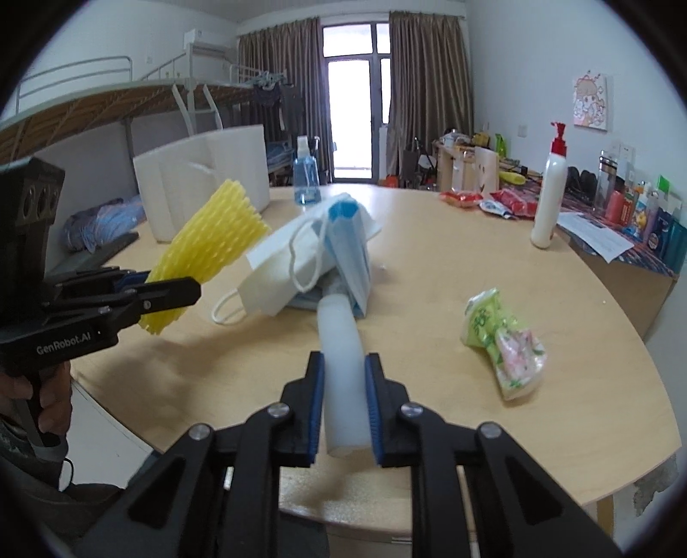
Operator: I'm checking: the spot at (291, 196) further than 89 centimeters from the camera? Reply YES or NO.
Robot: NO
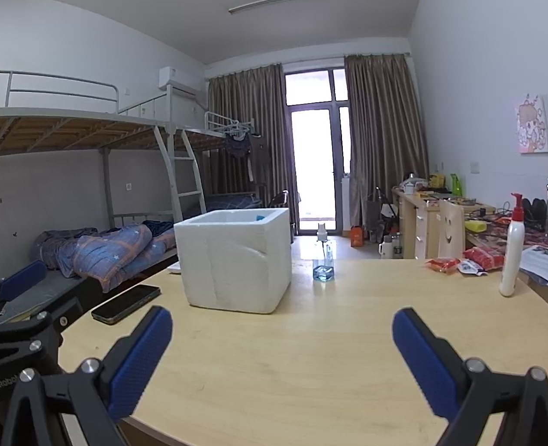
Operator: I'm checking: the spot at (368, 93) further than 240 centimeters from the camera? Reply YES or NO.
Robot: YES
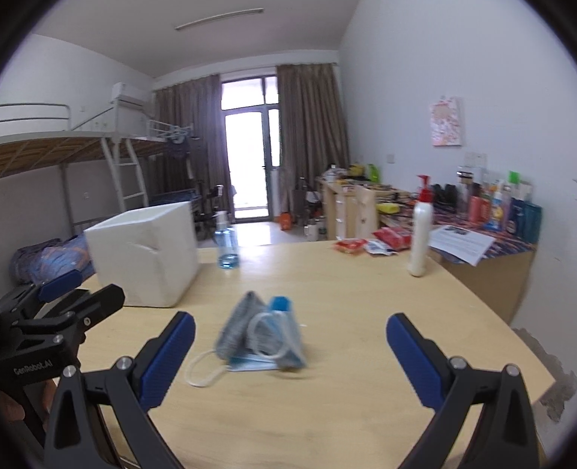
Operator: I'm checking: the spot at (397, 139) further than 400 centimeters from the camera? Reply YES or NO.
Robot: NO
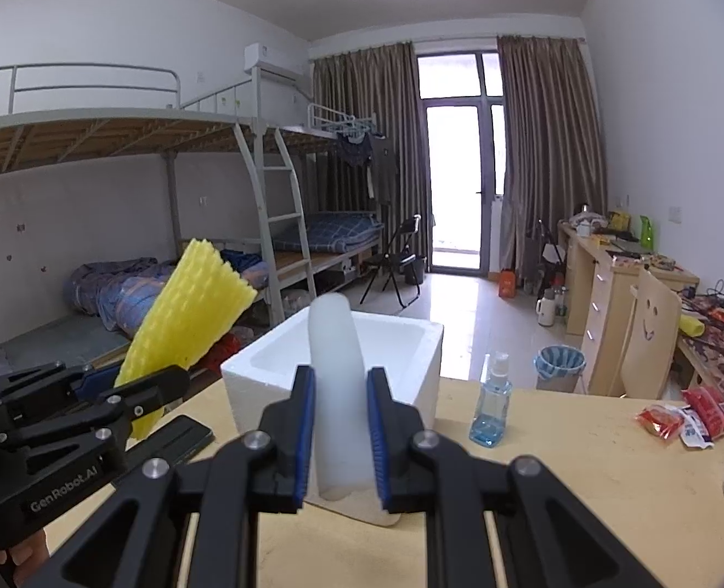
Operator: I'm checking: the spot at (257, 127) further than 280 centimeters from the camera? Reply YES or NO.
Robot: NO
